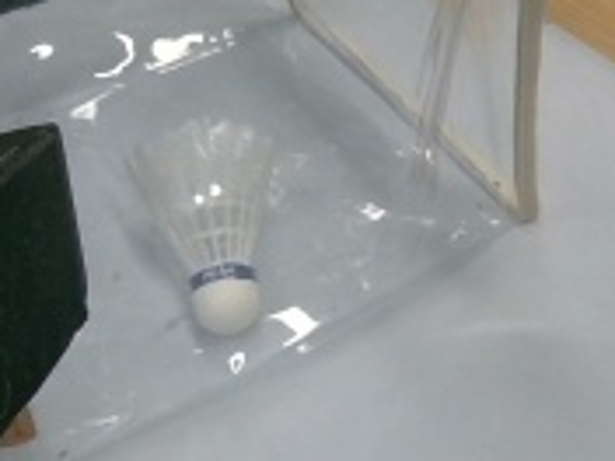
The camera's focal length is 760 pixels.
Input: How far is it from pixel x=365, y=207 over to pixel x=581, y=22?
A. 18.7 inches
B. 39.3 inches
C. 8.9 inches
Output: C
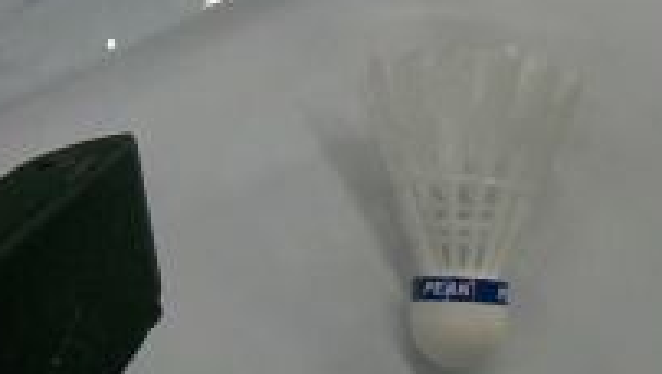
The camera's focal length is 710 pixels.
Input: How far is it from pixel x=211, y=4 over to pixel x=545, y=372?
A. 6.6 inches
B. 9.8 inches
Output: A
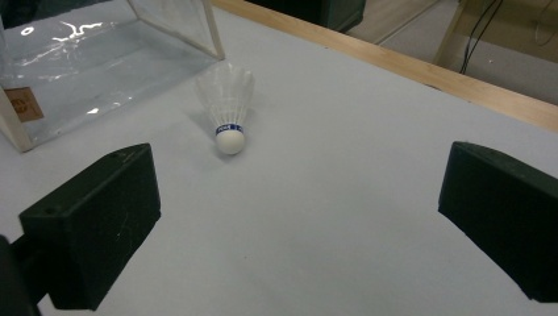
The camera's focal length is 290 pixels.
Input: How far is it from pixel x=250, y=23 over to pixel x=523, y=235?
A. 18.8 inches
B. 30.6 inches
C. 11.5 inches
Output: A
